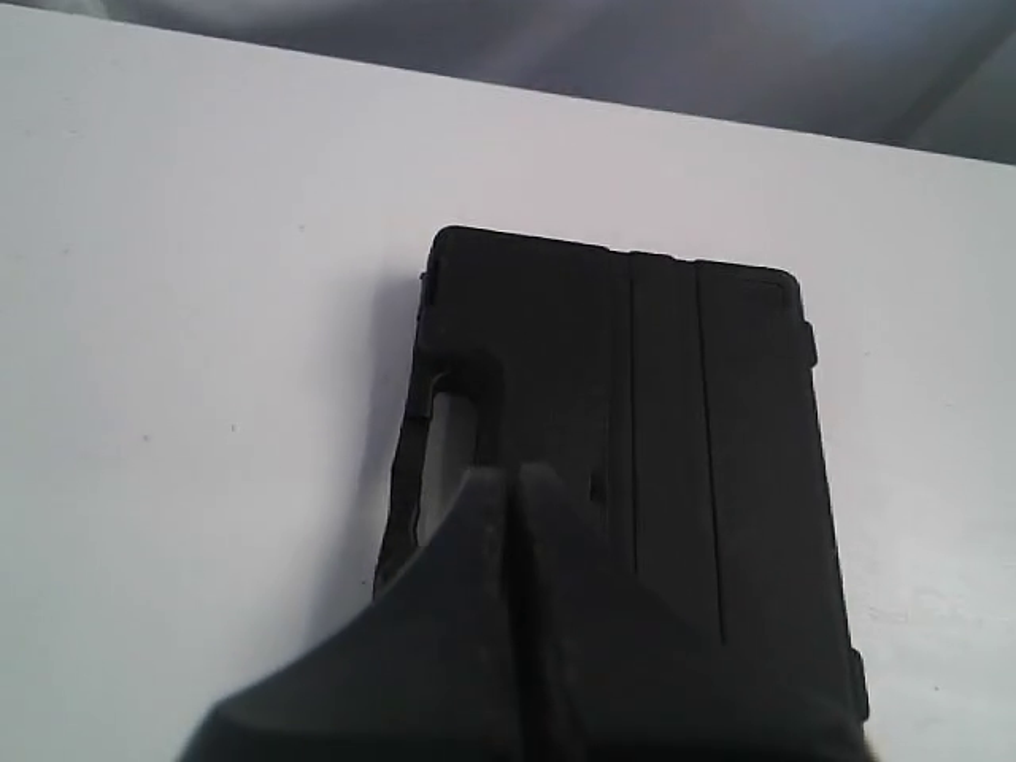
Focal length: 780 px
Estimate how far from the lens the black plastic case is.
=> Estimated at 40.5 cm.
